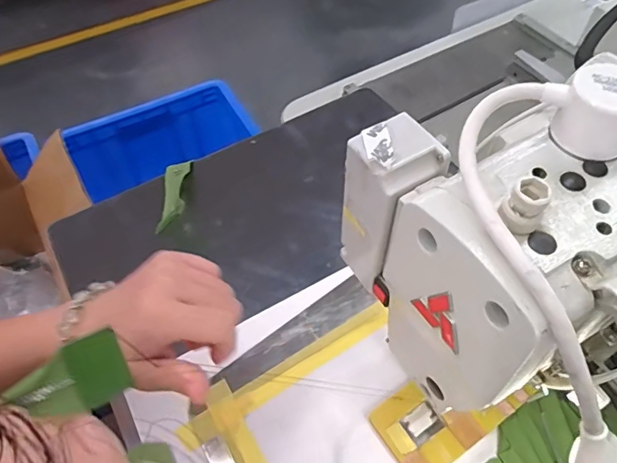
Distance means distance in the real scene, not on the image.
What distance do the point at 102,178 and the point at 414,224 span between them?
0.899m

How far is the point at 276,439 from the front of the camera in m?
0.429

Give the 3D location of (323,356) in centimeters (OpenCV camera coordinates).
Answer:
(1.4, 11.9, 46.5)

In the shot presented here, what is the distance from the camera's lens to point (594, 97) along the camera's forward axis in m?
0.243

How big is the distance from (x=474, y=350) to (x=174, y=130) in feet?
2.929

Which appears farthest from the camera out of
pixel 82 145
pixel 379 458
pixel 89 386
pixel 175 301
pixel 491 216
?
pixel 82 145

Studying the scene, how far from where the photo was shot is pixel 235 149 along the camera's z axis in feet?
2.075

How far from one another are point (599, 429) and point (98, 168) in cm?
97.7

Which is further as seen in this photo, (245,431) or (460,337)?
(245,431)

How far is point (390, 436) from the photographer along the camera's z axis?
1.375 feet

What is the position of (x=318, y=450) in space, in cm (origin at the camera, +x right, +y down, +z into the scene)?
(0.9, 19.1, 42.4)

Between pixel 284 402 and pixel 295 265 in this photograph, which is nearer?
pixel 284 402

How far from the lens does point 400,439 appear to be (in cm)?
41.7

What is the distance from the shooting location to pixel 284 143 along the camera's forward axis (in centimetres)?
62.6

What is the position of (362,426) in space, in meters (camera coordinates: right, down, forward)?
(0.047, 0.171, 0.426)

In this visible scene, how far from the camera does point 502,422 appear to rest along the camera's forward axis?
41.8 cm

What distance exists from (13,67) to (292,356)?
2279 mm

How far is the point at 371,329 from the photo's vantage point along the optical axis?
0.479m

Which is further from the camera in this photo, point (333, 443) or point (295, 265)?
point (295, 265)

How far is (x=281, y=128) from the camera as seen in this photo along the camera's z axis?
0.648 meters

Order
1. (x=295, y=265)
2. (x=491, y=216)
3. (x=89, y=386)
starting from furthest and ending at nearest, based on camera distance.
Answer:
(x=295, y=265) → (x=89, y=386) → (x=491, y=216)

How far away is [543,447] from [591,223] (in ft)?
0.795

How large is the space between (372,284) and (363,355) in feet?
0.442
